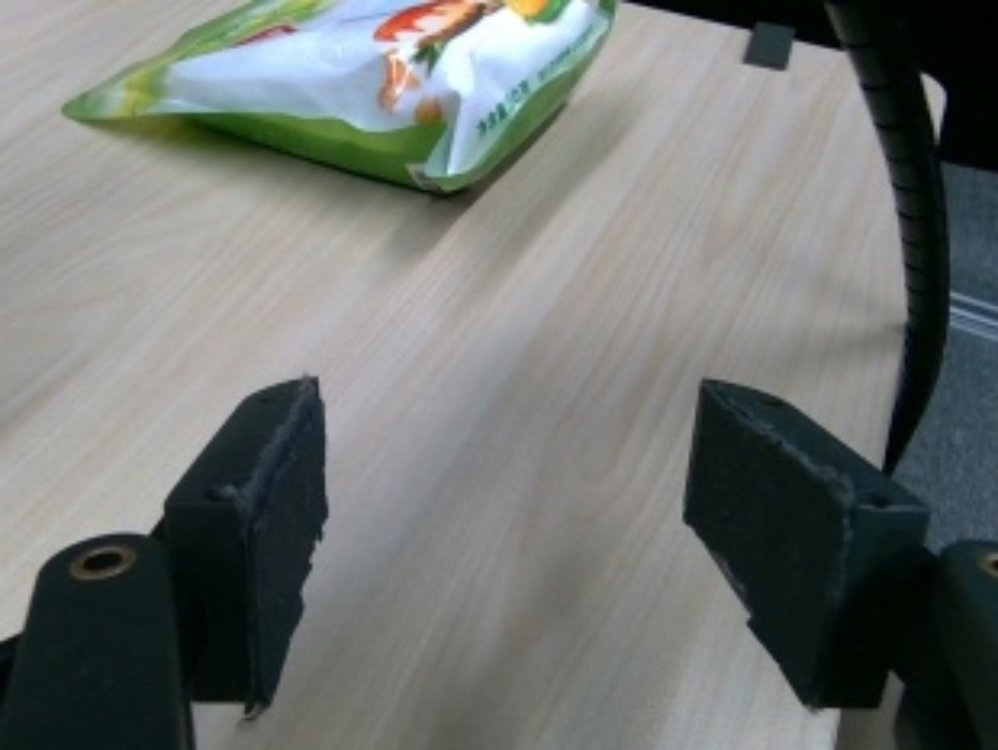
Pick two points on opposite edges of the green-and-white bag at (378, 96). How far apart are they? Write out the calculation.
True span ≈ 21.2 cm
Edge pixels: (75, 96), (564, 96)
Span in the image = 564 − 75 = 489 px
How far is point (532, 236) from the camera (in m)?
0.256
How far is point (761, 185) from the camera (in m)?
0.278
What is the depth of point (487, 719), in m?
0.152
